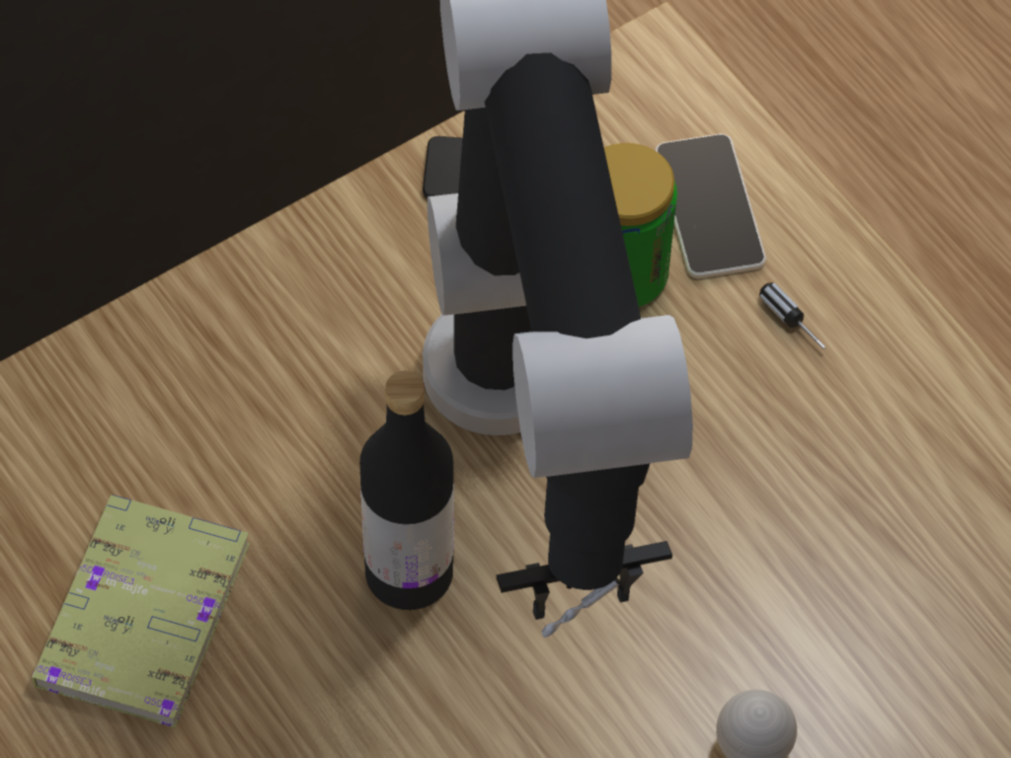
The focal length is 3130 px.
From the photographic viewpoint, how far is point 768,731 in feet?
8.351

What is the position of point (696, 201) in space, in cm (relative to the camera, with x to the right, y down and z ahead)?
(17.6, -16.3, 288.8)

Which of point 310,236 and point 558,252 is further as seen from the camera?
point 310,236

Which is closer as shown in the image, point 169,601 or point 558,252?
point 558,252

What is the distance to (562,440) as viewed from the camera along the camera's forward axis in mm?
2129

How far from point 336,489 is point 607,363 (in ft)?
2.122

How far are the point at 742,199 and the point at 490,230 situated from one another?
45.7 cm

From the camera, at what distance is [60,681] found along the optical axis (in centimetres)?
260.8

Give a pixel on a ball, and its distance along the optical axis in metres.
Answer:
[756, 725], 2.545 metres

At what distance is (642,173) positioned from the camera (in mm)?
2734

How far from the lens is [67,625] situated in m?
2.636

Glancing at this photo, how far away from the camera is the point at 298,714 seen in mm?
2616

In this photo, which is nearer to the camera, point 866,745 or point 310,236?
point 866,745

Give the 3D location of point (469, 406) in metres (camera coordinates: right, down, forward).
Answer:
(-0.032, 0.024, 2.737)

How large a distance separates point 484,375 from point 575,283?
57.8 centimetres

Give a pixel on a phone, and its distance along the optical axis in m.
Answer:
(712, 207), 2.885 m

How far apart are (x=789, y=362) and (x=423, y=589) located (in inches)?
16.19

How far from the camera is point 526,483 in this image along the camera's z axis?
273.7 centimetres

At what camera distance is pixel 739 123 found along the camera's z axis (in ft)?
9.665
